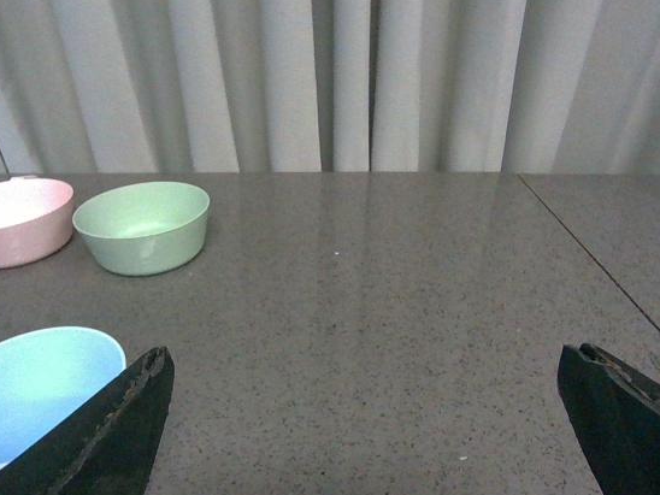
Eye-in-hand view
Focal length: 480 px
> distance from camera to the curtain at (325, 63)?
577 mm.
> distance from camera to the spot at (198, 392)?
292 mm.
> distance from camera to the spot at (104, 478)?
72 mm.
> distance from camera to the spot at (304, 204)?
536 mm.
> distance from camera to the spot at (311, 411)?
281 mm.
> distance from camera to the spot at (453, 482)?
242 mm.
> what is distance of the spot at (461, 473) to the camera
247 mm.
